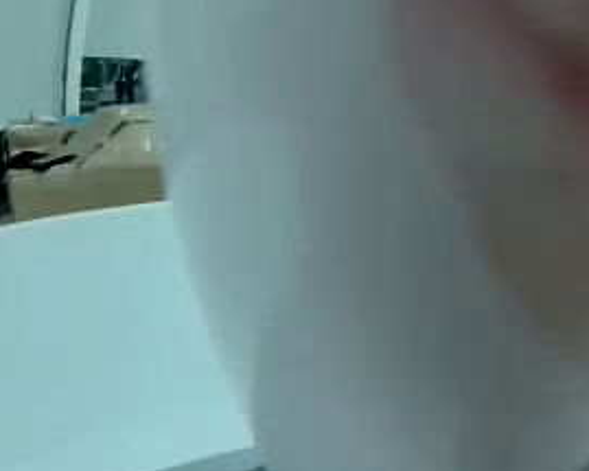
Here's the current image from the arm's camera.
Out of the spot at pixel 143,110 and the spot at pixel 112,301, closest to the camera is the spot at pixel 112,301.
The spot at pixel 134,84 lies at roughly 302 cm from the camera.
From where the picture was taken, the spot at pixel 136,358 is about 77 cm away.
The estimated depth of the spot at pixel 176,288 from the camera is 80 cm.
The 3D distance between the spot at pixel 112,301 and the spot at pixel 156,261 comes to 13 cm.
Measured in 3D, the distance from the spot at pixel 136,358 to the spot at pixel 143,110 is 148 cm.
